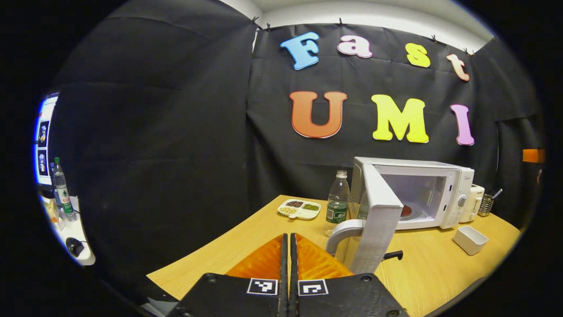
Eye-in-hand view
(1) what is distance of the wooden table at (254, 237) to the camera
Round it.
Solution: In this image, the depth of the wooden table at (254, 237) is roughly 41 centimeters.
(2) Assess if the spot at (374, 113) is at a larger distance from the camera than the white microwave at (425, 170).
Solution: Yep
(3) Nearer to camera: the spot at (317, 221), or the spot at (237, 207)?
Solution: Of the spot at (317, 221) and the spot at (237, 207), the one in front from the camera's view is the spot at (317, 221).
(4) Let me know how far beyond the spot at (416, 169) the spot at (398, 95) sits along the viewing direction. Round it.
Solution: The distance from the camera to the spot at (398, 95) exceeds that to the spot at (416, 169) by 39 centimeters.
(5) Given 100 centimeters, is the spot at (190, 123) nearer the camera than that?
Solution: Yep
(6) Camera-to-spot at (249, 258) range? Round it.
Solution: From the viewpoint of this photo, the spot at (249, 258) is 10 centimeters away.
